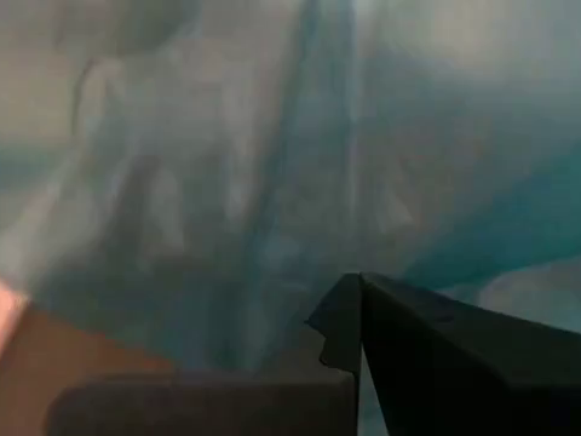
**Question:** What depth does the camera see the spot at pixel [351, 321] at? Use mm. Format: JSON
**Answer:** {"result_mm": 75}

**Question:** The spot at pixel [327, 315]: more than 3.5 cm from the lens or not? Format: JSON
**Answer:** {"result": true}

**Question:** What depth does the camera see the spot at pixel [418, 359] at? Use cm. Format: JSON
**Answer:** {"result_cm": 6.1}

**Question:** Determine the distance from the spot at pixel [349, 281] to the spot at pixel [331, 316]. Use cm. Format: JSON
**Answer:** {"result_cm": 2.2}

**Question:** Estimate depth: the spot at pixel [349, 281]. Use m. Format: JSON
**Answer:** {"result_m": 0.099}

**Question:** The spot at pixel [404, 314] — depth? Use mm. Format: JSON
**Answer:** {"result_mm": 72}

